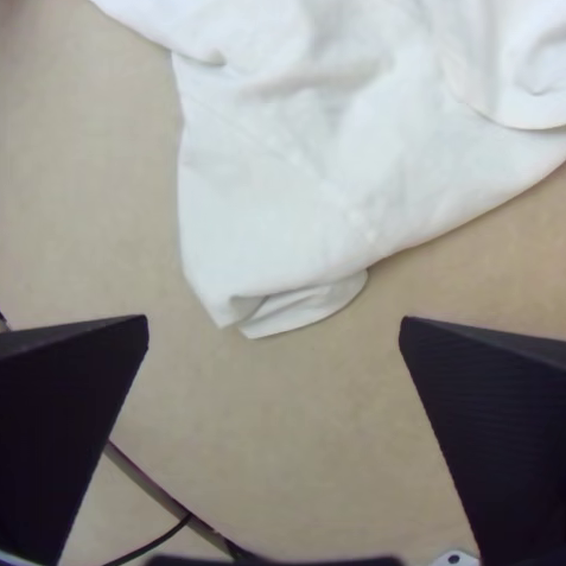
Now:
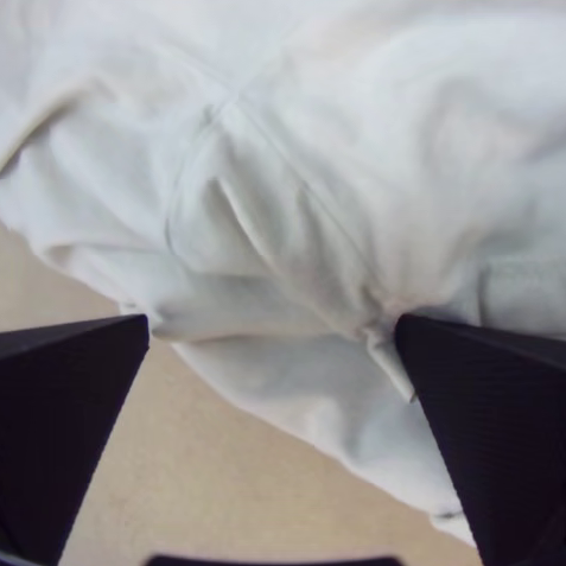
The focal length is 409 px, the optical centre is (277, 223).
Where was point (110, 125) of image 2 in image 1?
out of view
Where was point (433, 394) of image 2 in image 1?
on the gripper
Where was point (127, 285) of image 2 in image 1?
out of view
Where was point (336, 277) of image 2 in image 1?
out of view
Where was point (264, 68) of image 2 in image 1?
out of view
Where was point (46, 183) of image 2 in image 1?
out of view
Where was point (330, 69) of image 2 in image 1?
out of view
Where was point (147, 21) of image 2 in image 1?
out of view
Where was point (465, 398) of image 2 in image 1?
on the gripper
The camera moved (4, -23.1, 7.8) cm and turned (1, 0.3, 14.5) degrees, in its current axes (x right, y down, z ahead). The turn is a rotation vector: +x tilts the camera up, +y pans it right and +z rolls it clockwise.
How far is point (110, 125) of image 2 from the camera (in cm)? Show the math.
Same point in image 1: out of view, so can't triangulate
Estimated depth: about 12.2 cm
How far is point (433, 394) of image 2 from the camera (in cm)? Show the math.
Same point in image 1: it moves with the camera, so can't triangulate
Estimated depth: about 8.3 cm
